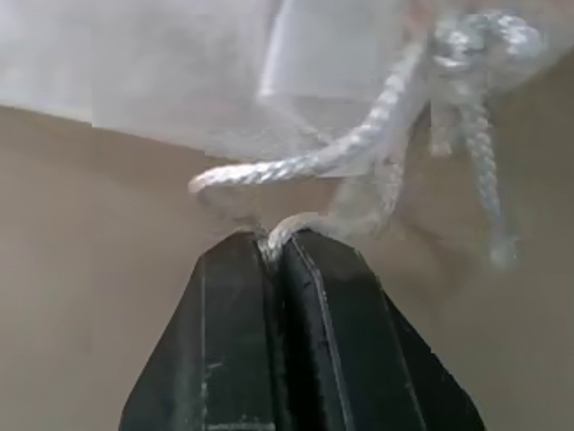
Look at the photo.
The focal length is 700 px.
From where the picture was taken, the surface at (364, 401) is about 0.064 m away.
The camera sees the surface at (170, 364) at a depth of 0.069 m.
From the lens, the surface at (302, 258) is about 0.083 m away.
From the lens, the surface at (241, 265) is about 0.082 m away.
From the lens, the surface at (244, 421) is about 0.061 m away.
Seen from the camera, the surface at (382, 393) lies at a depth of 0.065 m.
